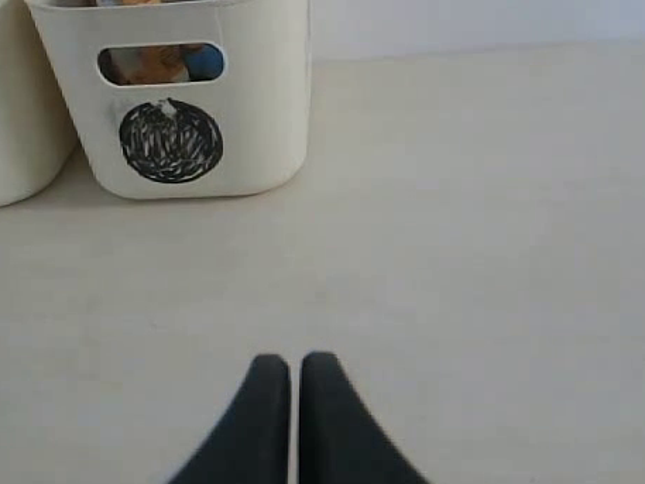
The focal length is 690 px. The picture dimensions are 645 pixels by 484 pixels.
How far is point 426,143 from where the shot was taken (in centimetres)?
53.2

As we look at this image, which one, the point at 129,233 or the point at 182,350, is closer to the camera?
the point at 182,350

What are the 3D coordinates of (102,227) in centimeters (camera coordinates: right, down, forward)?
(-14.8, -1.0, 46.4)

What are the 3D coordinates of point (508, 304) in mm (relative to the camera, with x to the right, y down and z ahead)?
(102, 34, 388)

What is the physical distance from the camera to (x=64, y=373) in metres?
0.363

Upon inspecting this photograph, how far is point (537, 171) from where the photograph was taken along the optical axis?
1.613 feet

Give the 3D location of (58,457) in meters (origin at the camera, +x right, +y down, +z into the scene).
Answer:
(-0.121, 0.099, 0.323)

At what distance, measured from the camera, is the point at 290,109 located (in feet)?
1.492

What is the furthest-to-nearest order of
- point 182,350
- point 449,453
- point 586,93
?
point 586,93, point 182,350, point 449,453

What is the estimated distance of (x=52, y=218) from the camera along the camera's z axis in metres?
0.477

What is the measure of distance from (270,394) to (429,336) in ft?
0.919

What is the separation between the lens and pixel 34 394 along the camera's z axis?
0.353 m

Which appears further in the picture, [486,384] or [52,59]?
[52,59]

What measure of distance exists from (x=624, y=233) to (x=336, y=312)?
0.187m

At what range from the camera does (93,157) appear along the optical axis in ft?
1.527

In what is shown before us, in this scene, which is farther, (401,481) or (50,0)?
(50,0)

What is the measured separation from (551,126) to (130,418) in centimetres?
37.9

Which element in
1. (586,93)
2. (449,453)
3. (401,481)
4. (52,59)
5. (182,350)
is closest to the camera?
(401,481)

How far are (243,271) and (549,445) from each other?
0.641 ft

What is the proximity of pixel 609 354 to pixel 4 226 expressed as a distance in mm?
383

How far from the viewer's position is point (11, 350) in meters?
0.378

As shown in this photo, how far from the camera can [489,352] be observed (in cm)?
36.1

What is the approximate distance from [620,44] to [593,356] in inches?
16.26
